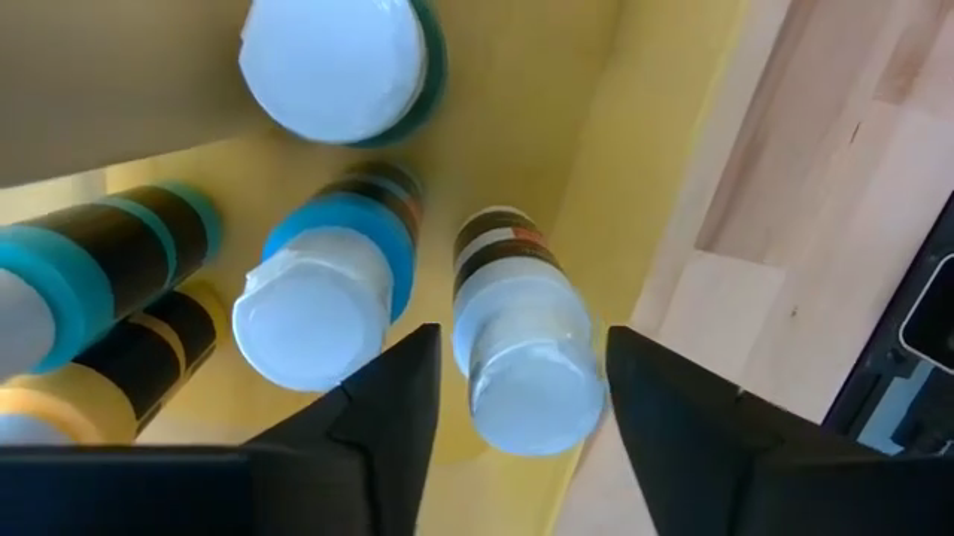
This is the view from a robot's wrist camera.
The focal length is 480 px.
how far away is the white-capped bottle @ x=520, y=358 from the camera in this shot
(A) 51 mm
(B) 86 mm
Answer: (B) 86 mm
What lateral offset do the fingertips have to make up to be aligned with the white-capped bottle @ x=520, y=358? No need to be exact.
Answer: left 3 mm
